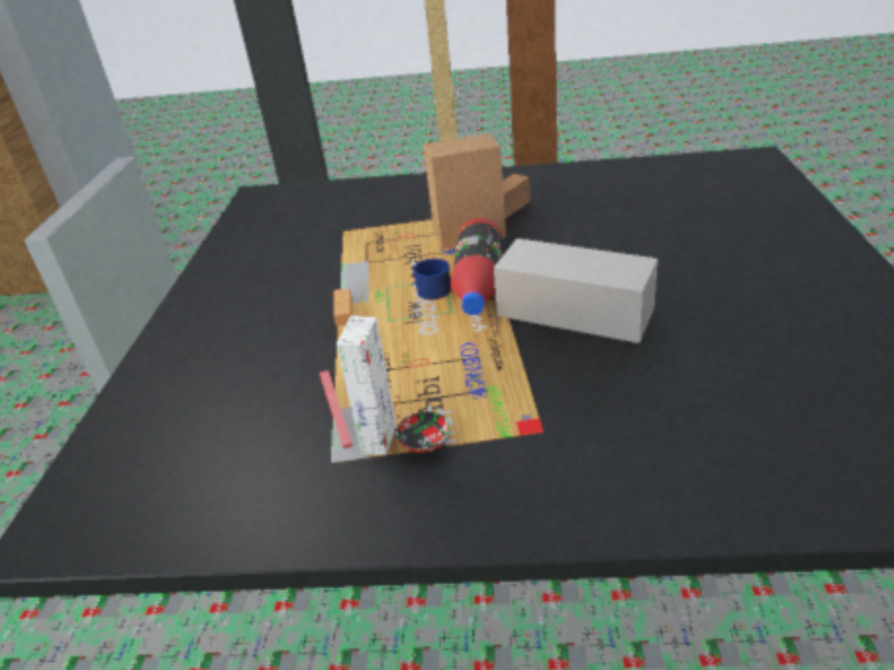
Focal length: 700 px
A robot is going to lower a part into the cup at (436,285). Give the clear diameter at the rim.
0.048 metres
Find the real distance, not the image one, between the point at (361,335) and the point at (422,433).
0.157 metres
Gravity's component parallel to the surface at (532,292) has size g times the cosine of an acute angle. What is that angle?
0°
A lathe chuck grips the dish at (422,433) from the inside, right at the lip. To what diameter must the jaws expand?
0.056 metres
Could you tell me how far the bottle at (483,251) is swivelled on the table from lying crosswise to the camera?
85°
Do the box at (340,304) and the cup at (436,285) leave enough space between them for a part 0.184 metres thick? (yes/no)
No
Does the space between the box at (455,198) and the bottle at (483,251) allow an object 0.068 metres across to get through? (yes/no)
No
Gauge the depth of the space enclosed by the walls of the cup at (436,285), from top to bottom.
0.039 metres
